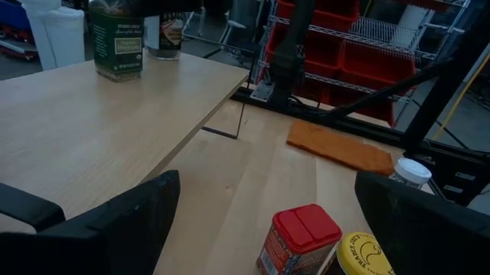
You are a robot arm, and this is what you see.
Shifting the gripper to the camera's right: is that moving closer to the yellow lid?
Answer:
yes
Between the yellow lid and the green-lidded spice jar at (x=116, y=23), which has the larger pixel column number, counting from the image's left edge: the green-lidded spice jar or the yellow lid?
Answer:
the yellow lid
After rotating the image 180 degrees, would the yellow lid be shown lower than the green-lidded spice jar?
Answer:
no
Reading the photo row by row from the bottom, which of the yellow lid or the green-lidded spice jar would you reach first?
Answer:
the yellow lid
